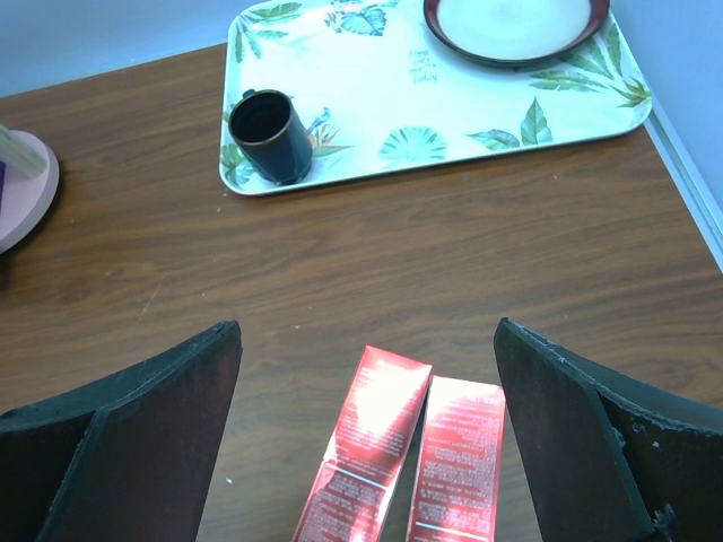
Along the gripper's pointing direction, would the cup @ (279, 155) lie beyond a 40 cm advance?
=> no
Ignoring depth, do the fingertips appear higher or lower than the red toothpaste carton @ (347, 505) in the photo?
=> higher
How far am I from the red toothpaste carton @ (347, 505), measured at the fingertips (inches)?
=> approximately 8.3 in
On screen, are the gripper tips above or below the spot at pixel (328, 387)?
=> above
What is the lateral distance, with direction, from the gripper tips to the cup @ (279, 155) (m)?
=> left 0.085 m
